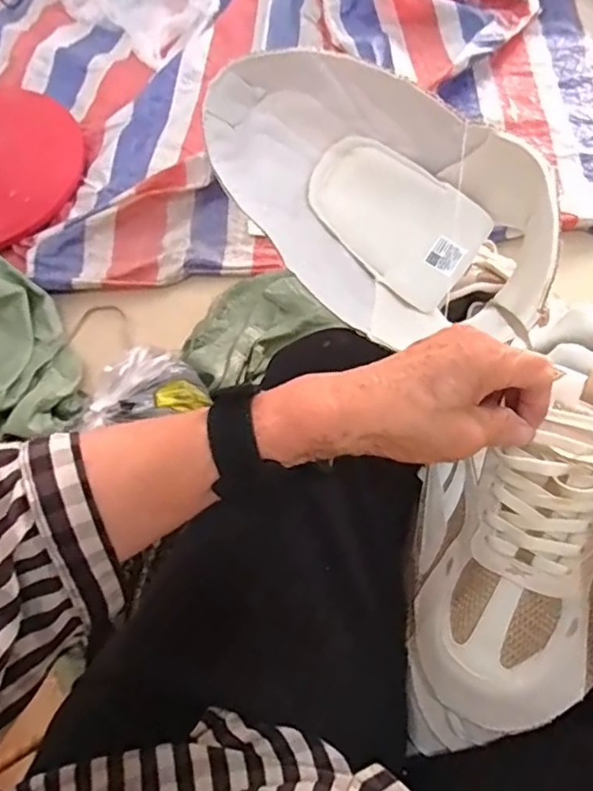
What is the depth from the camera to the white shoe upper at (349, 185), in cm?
43.5
